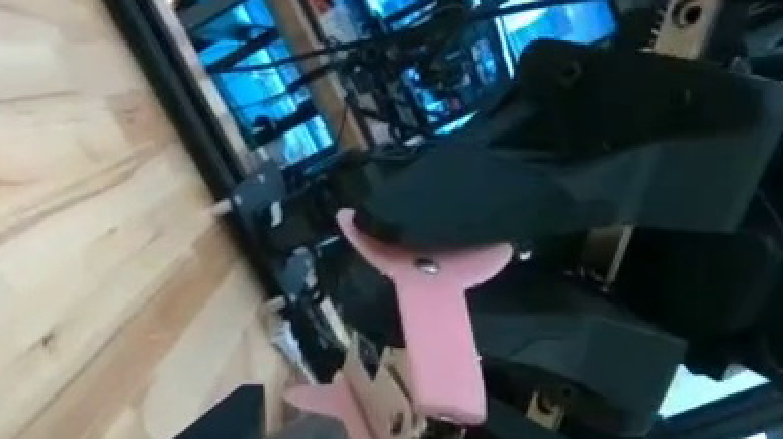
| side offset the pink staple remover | 0.4 cm to the right |
